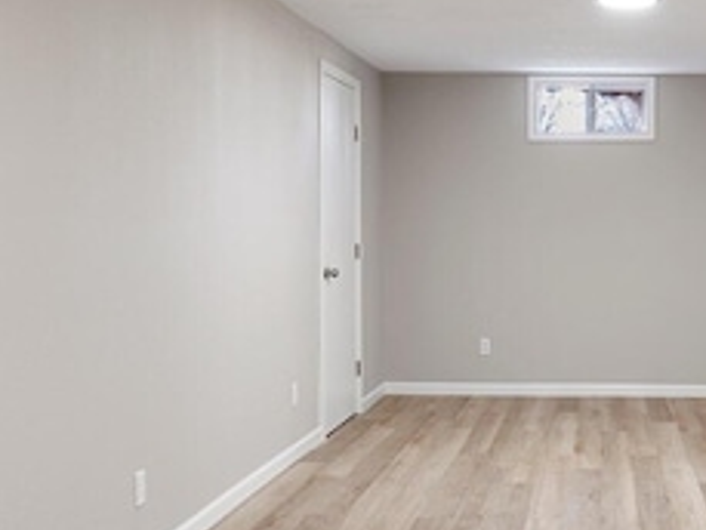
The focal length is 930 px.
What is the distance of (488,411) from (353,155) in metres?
1.97

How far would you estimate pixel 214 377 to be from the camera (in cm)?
419

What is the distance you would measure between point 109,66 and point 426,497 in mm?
2391

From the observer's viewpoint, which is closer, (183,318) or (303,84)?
(183,318)

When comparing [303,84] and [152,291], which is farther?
[303,84]

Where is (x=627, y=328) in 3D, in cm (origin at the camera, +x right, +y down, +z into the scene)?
(205, 48, 674)

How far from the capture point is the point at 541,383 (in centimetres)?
694

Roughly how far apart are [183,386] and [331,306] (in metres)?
2.15

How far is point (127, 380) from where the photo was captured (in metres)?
3.46

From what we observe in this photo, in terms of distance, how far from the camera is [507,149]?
6847mm

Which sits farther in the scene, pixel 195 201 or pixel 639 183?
pixel 639 183

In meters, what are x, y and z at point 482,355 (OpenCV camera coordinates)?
(1.00, 0.68, 7.03)

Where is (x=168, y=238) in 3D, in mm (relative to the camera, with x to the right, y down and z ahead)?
(-648, -106, 3722)

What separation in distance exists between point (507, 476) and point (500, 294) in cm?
236

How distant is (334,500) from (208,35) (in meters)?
2.16

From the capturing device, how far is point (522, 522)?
4.01m

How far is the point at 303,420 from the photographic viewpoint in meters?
5.42

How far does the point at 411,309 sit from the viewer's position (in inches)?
281

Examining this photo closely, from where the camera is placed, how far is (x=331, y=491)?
467 centimetres

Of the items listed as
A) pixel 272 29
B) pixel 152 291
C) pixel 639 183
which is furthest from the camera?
pixel 639 183

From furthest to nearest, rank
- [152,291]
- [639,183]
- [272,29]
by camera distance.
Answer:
[639,183] → [272,29] → [152,291]

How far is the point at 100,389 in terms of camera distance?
3.29 m

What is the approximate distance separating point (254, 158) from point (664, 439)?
2.90m
